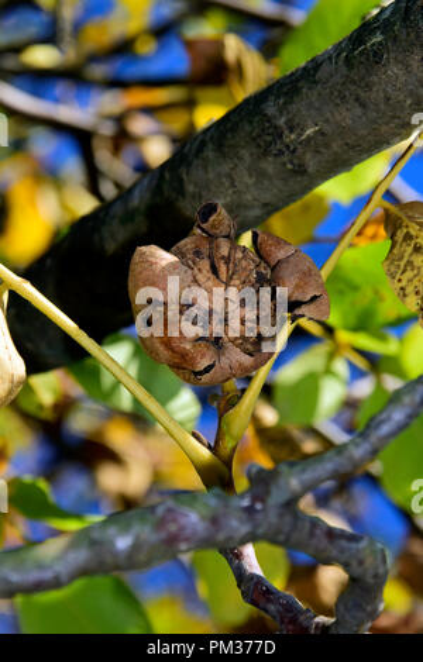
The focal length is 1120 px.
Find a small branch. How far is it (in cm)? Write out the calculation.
Pixel: (270, 595)
Edge pixels: (223, 550), (317, 633)
Apparent size = sqrt((317 - 223)**2 + (633 - 550)**2) = 125 px
Real size ~ 3.1 cm
Depth = focal length * real size / apparent size = 1120 * 3.1 / 125 = 27.8 cm
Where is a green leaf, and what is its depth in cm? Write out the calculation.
Pixel: (83, 609)
Edge pixels: (17, 611), (143, 607)
Apparent size = sqrt((143 - 17)**2 + (611 - 607)**2) = 126 px
Real size ~ 4.4 cm
Depth = focal length * real size / apparent size = 1120 * 4.4 / 126 = 39.1 cm
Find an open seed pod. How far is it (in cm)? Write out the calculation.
Pixel: (206, 288)
Edge pixels: (137, 324), (316, 268)
Apparent size = sqrt((316 - 137)**2 + (324 - 268)**2) = 188 px
Real size ~ 5.0 cm
Depth = focal length * real size / apparent size = 1120 * 5.0 / 188 = 29.8 cm
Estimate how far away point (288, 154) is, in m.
0.35
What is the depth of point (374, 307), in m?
0.43
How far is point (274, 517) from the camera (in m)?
0.24
